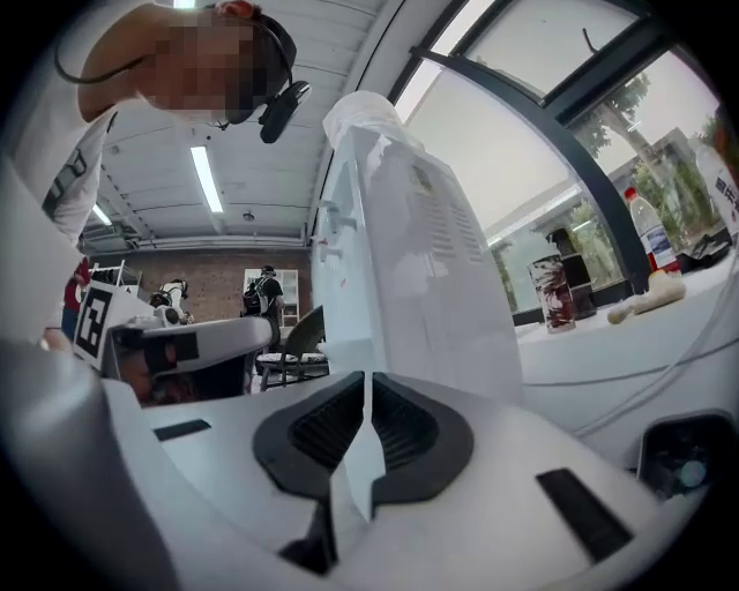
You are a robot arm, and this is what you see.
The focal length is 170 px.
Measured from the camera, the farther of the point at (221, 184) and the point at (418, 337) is the point at (221, 184).
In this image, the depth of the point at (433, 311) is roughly 7.7 inches.
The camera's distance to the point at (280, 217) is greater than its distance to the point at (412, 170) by 109.2 inches.
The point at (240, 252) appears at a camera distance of 122.5 inches.
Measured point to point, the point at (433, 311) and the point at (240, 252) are 161.4 inches apart.
